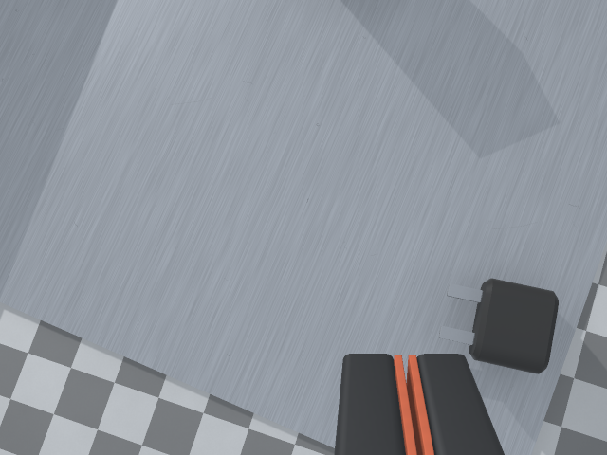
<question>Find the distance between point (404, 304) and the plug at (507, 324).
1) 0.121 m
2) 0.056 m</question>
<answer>2</answer>
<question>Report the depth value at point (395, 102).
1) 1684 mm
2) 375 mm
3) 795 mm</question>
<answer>2</answer>
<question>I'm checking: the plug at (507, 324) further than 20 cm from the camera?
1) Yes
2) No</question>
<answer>1</answer>
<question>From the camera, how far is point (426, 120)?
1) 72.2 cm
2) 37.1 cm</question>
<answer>2</answer>
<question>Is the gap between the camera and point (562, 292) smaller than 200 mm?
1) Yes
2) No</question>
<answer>2</answer>
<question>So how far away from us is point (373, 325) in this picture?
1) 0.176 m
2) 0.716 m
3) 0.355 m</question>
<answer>3</answer>
